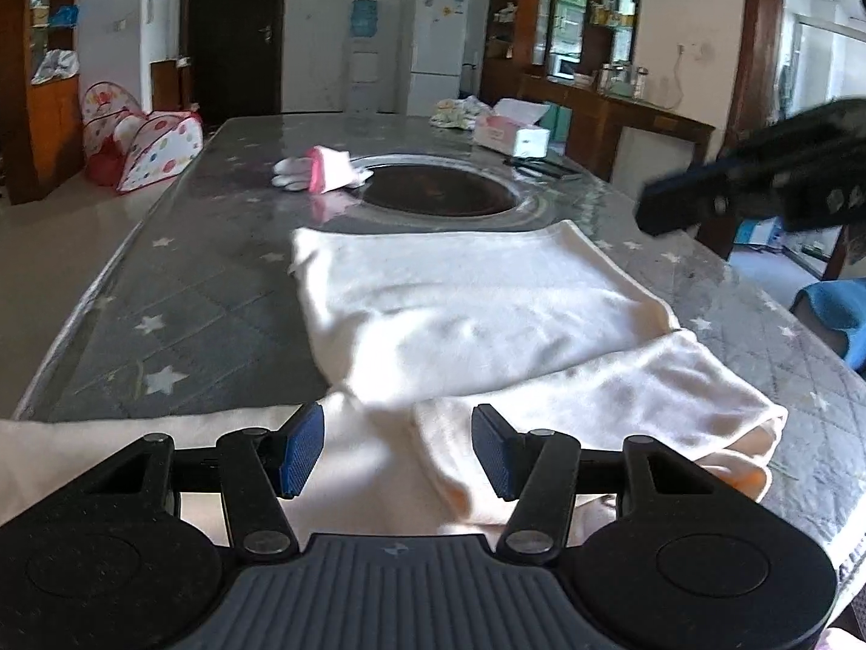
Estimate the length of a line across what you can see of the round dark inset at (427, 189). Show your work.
Real size: about 20.0 cm
Edge pixels: (367, 183), (517, 199)
Apparent size = sqrt((517 - 367)^2 + (199 - 183)^2) = 151 px
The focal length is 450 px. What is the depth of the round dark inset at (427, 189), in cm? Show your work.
Distance from the camera = focal length * real size / apparent size = 450 * 20.0 / 151 = 59.6 cm
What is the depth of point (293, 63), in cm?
391.5
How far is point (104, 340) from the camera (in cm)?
26.5
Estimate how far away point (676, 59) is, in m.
1.907
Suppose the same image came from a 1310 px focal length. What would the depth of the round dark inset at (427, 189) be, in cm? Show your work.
Distance from the camera = focal length * real size / apparent size = 1310 * 20.0 / 151 = 173.5 cm
